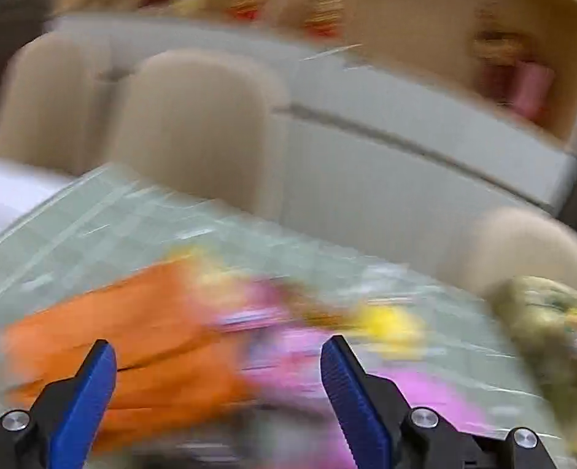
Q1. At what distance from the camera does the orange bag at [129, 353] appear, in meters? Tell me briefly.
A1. Its depth is about 0.208 m.

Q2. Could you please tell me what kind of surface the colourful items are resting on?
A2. A grey-green tabletop

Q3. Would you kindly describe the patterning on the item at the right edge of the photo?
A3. It has a blurry, mottled pattern of green and pale tones.

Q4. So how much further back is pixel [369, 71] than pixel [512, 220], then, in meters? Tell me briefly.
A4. It's 0.450 m deeper.

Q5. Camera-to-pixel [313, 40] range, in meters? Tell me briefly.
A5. Roughly 0.902 m from the viewpoint.

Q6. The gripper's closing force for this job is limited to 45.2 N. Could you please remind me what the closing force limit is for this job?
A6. The closing force limit is 45.2 N.

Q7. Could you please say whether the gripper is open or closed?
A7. The gripper is open, with a clear gap between its two fingers.

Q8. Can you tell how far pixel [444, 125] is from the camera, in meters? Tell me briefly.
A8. Maybe 0.942 m.

